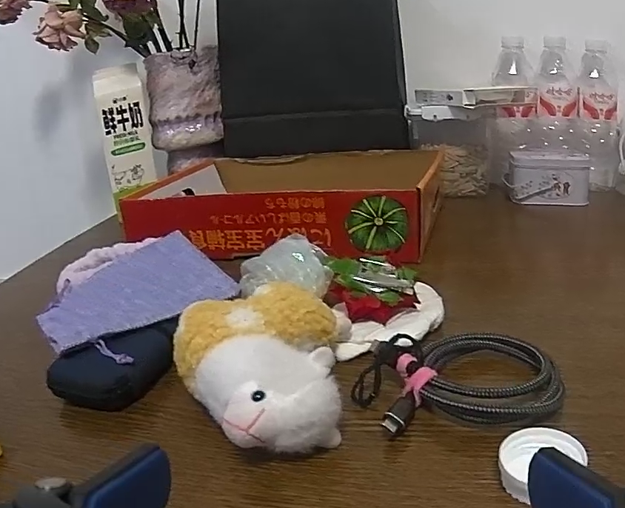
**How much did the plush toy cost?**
I can't tell the toy's price from the photo.

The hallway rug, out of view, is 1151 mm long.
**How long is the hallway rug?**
The hallway rug is 1151 mm long.

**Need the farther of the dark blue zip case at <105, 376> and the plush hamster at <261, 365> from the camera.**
the dark blue zip case

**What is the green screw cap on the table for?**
The screw cap on the table is white, not green, and I can't tell what it's for.

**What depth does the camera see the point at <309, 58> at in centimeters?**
70.9 cm

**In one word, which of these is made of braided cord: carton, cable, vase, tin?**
Cable

